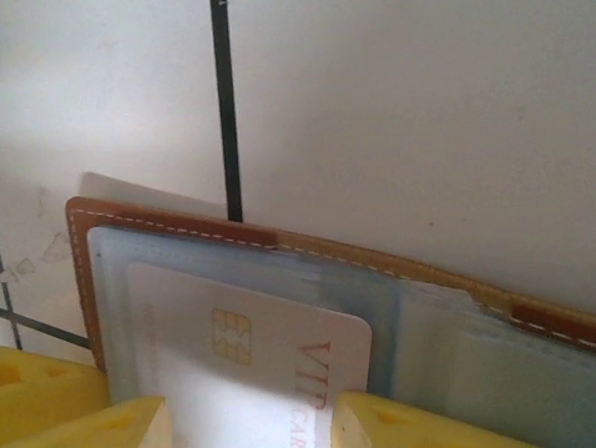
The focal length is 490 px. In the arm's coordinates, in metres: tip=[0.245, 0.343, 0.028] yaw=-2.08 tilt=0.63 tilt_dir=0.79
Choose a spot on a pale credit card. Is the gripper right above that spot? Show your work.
Pale credit card: at (249, 367)
Where the gripper would land: (282, 393)
Error right in the image ≈ -0.008 m
Error up in the image ≈ 0.004 m
Image right, in the arm's axes = (cos(yaw), sin(yaw)) = (cos(-2.08), sin(-2.08)) = (-0.487, -0.873)
Image up, in the arm's axes = (-sin(yaw), cos(yaw)) = (0.873, -0.487)
Move = error right × image right + error up × image up = -0.008 × (-0.487, -0.873) + 0.004 × (0.873, -0.487) = (0.007, 0.005) m
Target = tip + move = (0.245, 0.343) + (0.007, 0.005) = (0.252, 0.348) m
Length of the move = √(0.007² + 0.005²) = 0.009 m
Lined up (within 0.02 m)? 0.009 < 0.02, so yes
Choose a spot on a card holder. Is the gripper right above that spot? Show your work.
Card holder: at (538, 371)
Where the gripper would land: (282, 393)
Error right in the image ≈ 0.044 m
Error up in the image ≈ 0.016 m
Image right, in the arm's axes = (cos(yaw), sin(yaw)) = (cos(-2.08), sin(-2.08)) = (-0.487, -0.873)
Image up, in the arm's axes = (-sin(yaw), cos(yaw)) = (0.873, -0.487)
Move = error right × image right + error up × image up = 0.044 × (-0.487, -0.873) + 0.016 × (0.873, -0.487) = (-0.007, -0.046) m
Target = tip + move = (0.245, 0.343) + (-0.007, -0.046) = (0.238, 0.297) m
Length of the move = √((-0.007)² + (-0.046)²) = 0.047 m
Lined up (within 0.02 m)? 0.047 ≥ 0.02, so no
